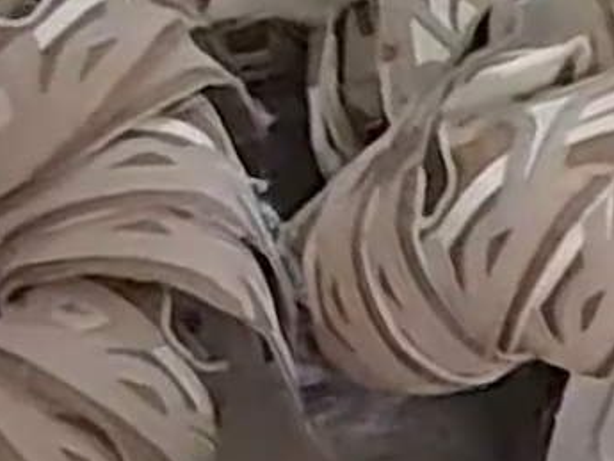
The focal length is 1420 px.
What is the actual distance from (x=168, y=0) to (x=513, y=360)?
28.7 cm

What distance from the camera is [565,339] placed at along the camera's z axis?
770 millimetres

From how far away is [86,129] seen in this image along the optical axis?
0.749 meters

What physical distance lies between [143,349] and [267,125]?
0.267 m

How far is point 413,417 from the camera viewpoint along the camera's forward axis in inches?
36.32

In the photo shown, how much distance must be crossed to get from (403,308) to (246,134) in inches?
9.90

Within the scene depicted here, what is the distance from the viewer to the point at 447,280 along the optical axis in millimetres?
772

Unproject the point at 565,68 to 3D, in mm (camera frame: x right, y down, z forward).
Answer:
(145, -91, 808)

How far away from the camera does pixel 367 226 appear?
0.805 meters

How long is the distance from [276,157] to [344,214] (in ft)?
0.543

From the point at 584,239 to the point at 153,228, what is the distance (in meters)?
0.229

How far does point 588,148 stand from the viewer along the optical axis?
2.526 feet

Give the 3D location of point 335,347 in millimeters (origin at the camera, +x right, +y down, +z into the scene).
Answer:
(17, 72, 867)

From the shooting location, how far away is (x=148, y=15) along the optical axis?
2.589ft

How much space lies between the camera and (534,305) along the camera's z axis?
75.8cm

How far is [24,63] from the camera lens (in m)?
0.740

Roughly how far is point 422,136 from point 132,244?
0.569ft

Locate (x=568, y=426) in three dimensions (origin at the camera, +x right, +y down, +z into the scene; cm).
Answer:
(17.1, 12.8, 94.1)
